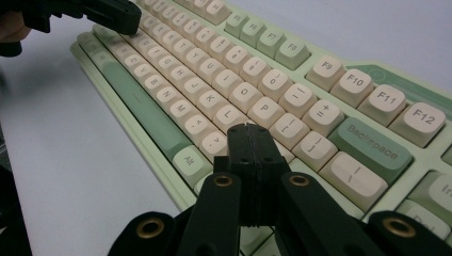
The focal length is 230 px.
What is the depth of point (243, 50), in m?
0.168
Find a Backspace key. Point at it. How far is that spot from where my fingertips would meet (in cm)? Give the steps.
Where the fingertips would meet: pixel (243, 145), depth ≈ 11.2 cm
Backspace key: pixel (370, 142), depth ≈ 11.7 cm
Forward = object depth − fingertip depth = 11.7 − 11.2 = 0.5 cm
Right of the fingertips ≈ 6.5 cm
Down from the fingertips ≈ -0.1 cm
Straight-line distance = √(forward² + right² + down²) = √(0.5² + 6.5² + (-0.1)²) = 6.5 cm
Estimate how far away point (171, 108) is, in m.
0.160
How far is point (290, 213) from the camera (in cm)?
6.2
